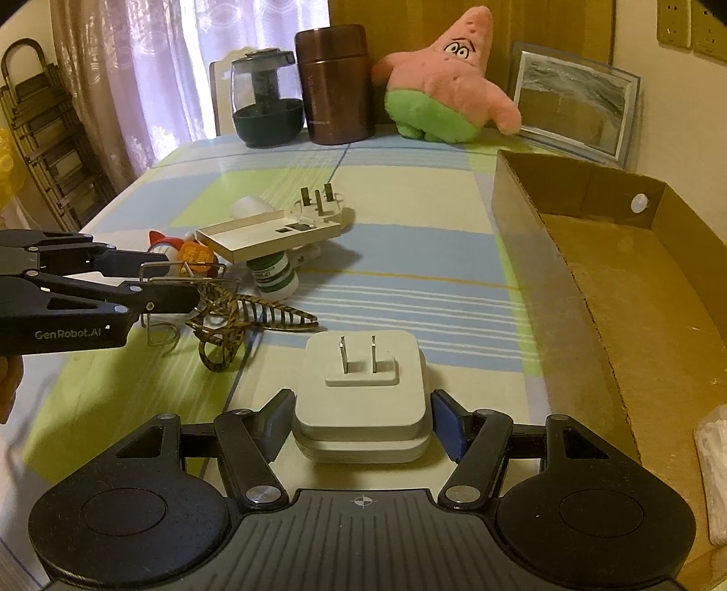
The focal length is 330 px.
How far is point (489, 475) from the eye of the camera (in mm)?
63

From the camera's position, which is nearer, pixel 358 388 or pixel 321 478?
pixel 358 388

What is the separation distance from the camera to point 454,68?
0.37 metres

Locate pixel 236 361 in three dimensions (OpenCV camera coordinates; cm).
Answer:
(-8.1, 3.0, 20.9)

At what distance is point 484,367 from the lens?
7.52 inches

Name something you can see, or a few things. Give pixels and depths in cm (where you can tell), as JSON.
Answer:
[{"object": "wire holder", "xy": [181, 264]}, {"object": "open cardboard box", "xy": [636, 282], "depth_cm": 22.6}, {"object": "white two-pin charger", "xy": [364, 395], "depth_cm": 12.8}]

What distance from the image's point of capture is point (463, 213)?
312 millimetres

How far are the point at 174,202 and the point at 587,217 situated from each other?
50.4 centimetres

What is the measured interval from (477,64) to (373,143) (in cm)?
21.0

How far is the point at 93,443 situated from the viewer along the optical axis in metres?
0.16

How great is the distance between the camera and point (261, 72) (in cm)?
42.6

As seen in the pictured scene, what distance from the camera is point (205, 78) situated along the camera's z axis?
1.15 m

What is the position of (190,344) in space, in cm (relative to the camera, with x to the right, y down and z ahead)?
(-12.2, 2.1, 22.1)

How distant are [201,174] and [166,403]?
0.40m

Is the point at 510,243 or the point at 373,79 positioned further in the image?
the point at 373,79

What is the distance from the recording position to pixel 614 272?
0.773 ft

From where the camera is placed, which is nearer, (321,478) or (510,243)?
(321,478)

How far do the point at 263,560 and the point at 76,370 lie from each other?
0.28m
